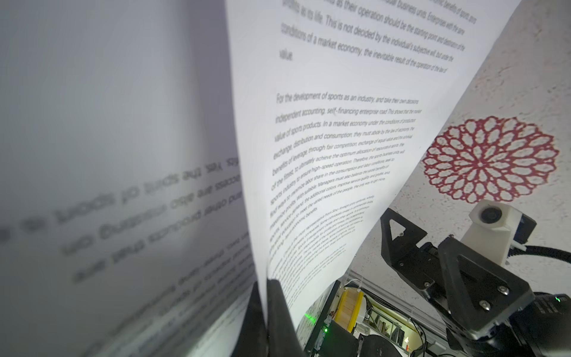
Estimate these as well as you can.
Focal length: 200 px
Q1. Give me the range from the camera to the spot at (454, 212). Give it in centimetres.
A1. It's about 43.8 centimetres away.

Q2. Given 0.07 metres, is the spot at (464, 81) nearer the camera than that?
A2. No

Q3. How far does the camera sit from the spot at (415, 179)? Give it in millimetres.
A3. Close to 458 millimetres.

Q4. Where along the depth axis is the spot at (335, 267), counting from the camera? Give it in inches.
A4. It's 8.3 inches away.

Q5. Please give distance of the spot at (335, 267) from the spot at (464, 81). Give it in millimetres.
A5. About 184 millimetres.

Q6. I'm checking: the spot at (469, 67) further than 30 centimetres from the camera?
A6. No

